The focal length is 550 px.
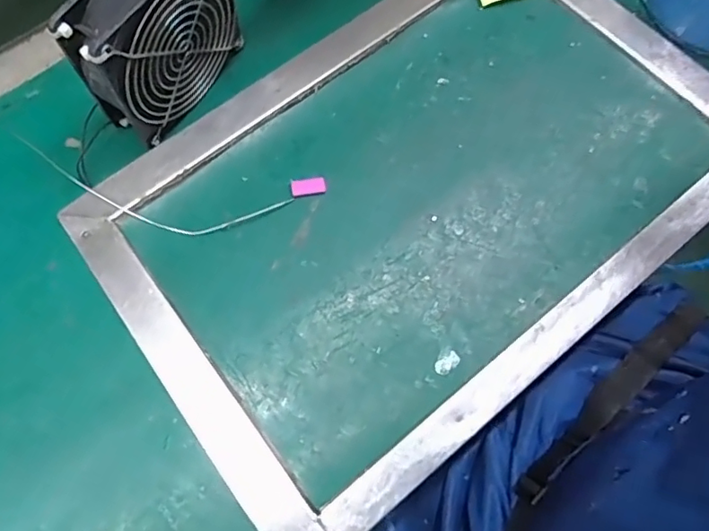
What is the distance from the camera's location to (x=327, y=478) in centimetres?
34.5

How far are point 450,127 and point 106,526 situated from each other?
35.8 centimetres

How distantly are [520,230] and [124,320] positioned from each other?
0.281 meters

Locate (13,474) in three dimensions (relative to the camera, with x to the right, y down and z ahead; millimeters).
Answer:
(-213, 130, 343)

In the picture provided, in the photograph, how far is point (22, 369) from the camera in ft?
1.185

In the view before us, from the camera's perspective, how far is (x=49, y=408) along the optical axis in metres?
0.355

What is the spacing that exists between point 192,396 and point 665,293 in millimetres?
420

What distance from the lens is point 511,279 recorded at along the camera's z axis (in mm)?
389

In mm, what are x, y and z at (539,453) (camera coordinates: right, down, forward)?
(137, 138, 432)

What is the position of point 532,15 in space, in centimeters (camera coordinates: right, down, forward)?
(14.9, -21.0, 45.2)

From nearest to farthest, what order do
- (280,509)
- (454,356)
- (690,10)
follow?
(280,509)
(454,356)
(690,10)

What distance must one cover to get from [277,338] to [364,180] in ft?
0.436

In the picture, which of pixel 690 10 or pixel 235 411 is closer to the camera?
pixel 235 411

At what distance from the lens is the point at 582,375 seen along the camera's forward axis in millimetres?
436

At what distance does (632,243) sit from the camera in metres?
0.392

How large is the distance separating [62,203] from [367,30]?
278 millimetres

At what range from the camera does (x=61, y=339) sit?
364 millimetres

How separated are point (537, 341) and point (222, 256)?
8.66 inches

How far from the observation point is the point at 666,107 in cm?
43.1

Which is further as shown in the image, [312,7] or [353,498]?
[312,7]

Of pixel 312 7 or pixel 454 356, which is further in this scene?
pixel 312 7

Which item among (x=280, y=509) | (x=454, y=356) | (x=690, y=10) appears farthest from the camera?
(x=690, y=10)

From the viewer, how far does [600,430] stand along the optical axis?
404mm
